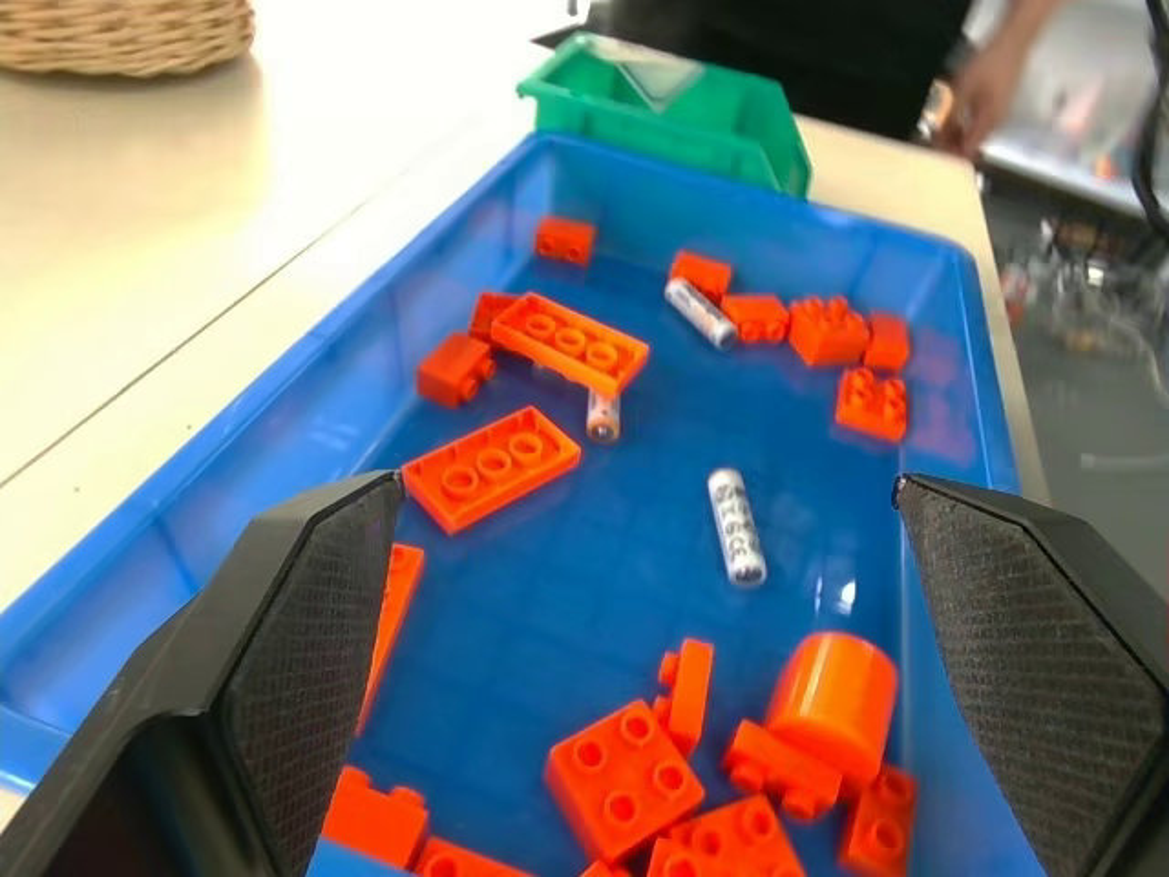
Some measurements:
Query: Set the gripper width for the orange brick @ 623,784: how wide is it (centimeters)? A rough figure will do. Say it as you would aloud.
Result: three centimetres
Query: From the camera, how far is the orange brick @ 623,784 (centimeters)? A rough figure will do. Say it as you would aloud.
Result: eighteen centimetres
